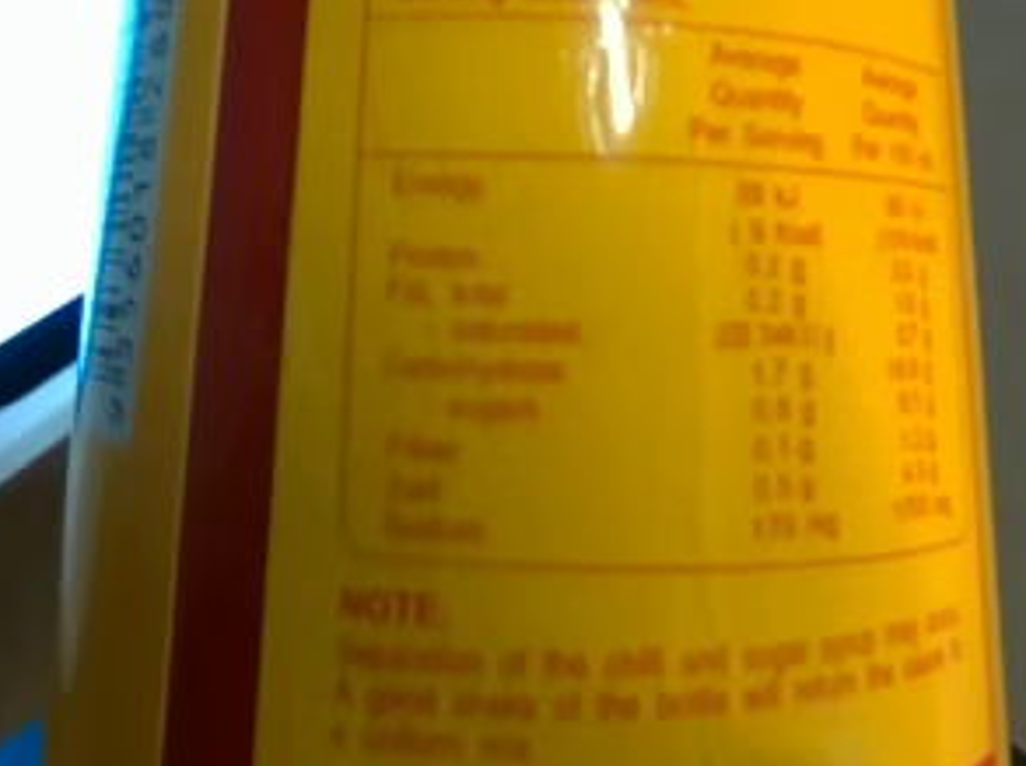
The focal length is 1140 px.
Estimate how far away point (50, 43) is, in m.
0.14
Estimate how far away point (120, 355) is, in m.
0.06
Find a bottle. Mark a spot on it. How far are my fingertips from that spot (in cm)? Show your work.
Where the fingertips would meet: at (512, 727), depth ≈ 9.5 cm
Bottle: at (537, 613), depth ≈ 5.4 cm
Ahead = object depth - fingertip depth = 5.4 - 9.5 = -4.1 cm
Right of the fingertips ≈ 0.1 cm
Down from the fingertips ≈ -2.1 cm
Total distance = √(ahead² + right² + down²) = √((-4.1)² + 0.1² + (-2.1)²) = 4.6 cm
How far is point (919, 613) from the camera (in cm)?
6.1
